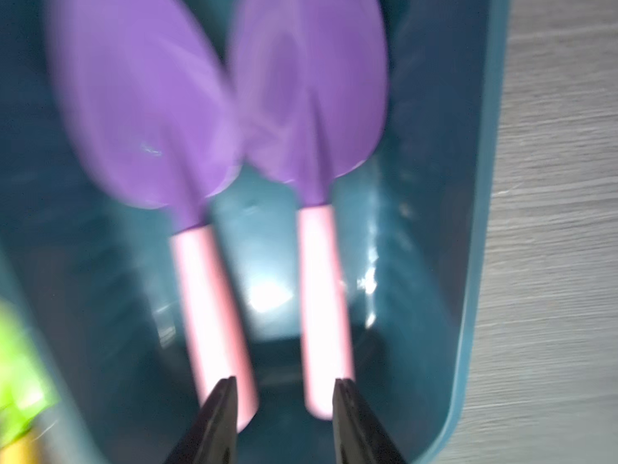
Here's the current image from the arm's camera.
1. Say whether the arm needs to shift left or right to align with the dark teal storage box @ (84, 266).
For the dark teal storage box @ (84, 266), it's left.
2. How far does the purple shovel @ (309, 65) sit to either side of the jaws?
0.6 centimetres to the right to line up with the purple shovel @ (309, 65).
3. For the gripper to line up with the dark teal storage box @ (84, 266), what vertical move in the tool frame is needed?
Roughly 1.5 centimetres up.
4. In the approach direction, what's the distance between the fingertips and the dark teal storage box @ (84, 266)?
4.7 centimetres.
5. With 4 centimetres more along my pointing direction, would I still be short of the purple shovel @ (309, 65)?
Yes
